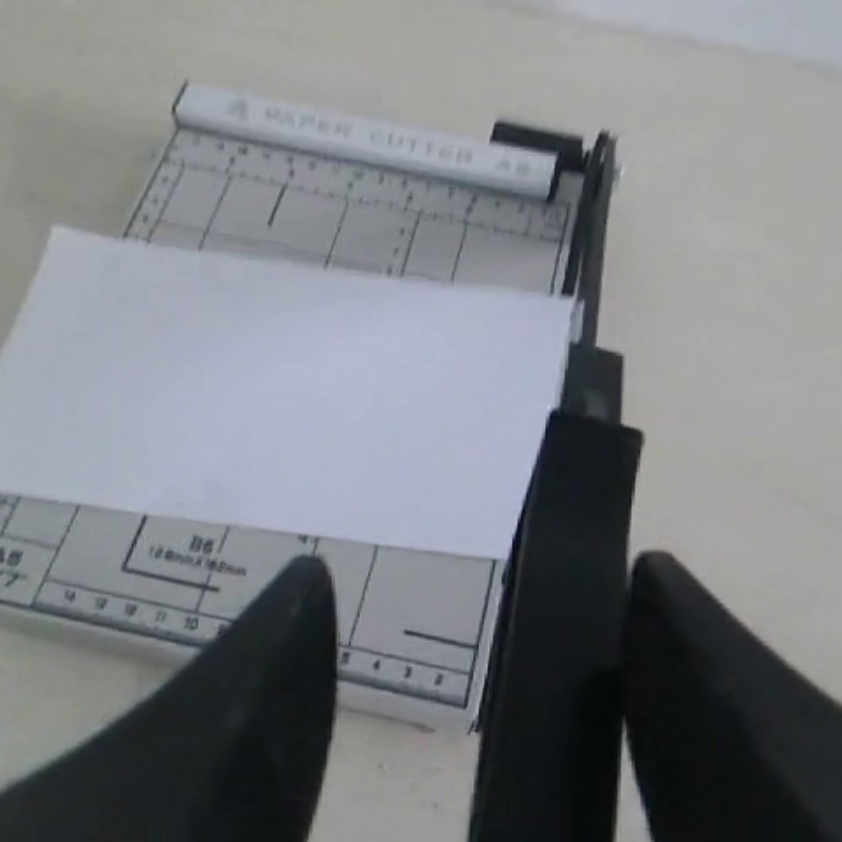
How far off is the pale bar seen at (362, 137) from whoever took this picture? Give it in cm. No need to be exact.
38 cm.
Check the length of the pale bar seen at (362, 137). Give it in cm. No need to be exact.
close to 17 cm
